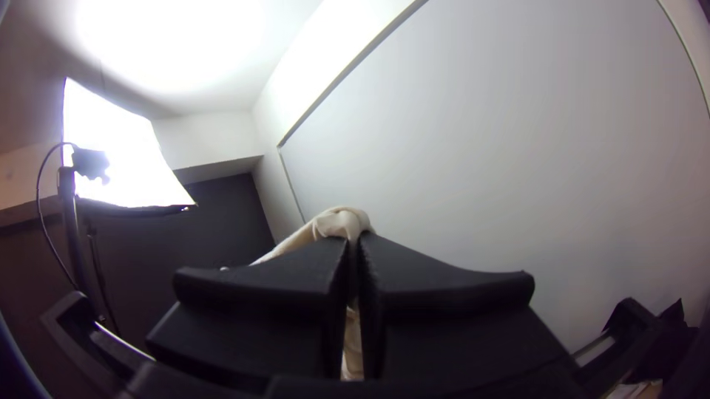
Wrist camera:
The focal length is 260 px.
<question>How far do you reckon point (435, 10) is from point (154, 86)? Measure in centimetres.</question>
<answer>About 141.5 cm.</answer>
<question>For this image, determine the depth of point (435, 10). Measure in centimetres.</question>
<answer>It's roughly 66.8 cm from the lens.</answer>
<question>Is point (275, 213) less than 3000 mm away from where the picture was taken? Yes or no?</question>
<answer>yes</answer>
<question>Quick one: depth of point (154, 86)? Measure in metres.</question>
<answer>About 1.026 m.</answer>
